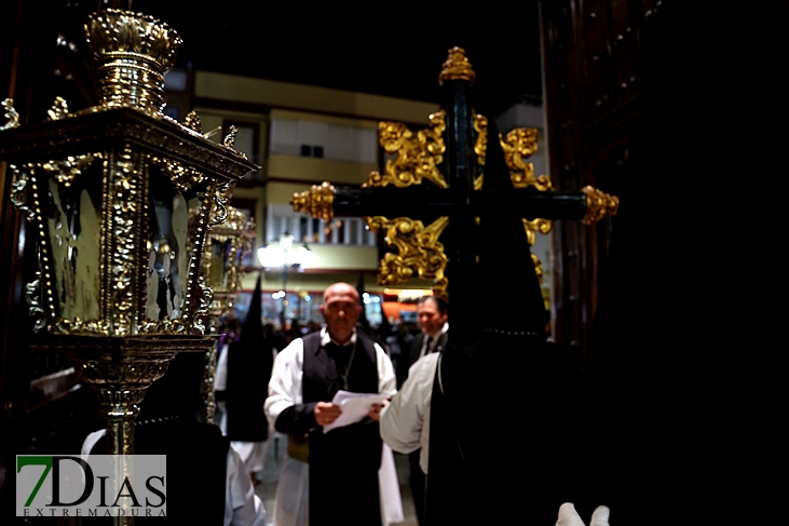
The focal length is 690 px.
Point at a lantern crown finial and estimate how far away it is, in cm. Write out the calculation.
Position in the image: (131, 58)
Edge pixels: (114, 10), (150, 113)
Apparent size = √((150 − 114)² + (113 − 10)²) = 109 px
True size ≈ 20.8 cm
Distance = focal length × true size / apparent size = 690 × 20.8 / 109 = 131.7 cm
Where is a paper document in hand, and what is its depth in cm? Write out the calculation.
Position in the image: (353, 407)
Edge pixels: (324, 426), (384, 394)
Apparent size = √((384 − 324)² + (426 − 394)²) = 68 px
True size ≈ 25.2 cm
Distance = focal length × true size / apparent size = 690 × 25.2 / 68 = 255.7 cm
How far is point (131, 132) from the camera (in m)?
1.213
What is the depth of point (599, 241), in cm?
294.0
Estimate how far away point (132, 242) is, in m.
1.245
